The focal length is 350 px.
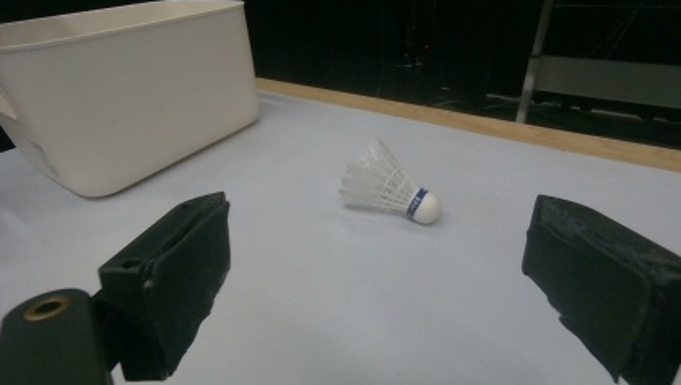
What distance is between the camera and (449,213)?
30.4 cm

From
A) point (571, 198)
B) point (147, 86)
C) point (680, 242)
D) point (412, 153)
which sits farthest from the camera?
point (412, 153)

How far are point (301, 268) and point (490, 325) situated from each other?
131mm

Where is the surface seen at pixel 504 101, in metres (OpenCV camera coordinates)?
(0.908, -0.504, 1.947)

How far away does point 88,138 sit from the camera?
31.6 centimetres

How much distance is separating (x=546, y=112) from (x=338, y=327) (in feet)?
7.027

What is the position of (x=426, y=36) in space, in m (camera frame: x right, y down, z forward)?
(0.480, -0.870, 1.963)

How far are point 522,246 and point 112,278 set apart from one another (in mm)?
272

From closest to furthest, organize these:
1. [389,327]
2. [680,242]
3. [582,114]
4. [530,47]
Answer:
[389,327] → [680,242] → [530,47] → [582,114]

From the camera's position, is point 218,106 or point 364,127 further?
point 364,127

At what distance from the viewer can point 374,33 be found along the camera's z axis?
152.3 cm

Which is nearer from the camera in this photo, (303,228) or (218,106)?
(303,228)

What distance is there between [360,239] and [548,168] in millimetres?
213

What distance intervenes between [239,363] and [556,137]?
44.3cm

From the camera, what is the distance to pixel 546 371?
0.189 m

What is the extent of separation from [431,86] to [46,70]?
2.142 m

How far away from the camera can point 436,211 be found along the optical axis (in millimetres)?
285

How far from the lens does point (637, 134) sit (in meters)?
1.659

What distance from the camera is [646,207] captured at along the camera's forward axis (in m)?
0.292

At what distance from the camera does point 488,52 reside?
5.492 ft

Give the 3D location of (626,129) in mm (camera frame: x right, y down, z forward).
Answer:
(1395, -309, 1707)

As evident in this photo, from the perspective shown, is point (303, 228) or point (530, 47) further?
point (530, 47)

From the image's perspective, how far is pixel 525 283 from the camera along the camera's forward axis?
23.7cm
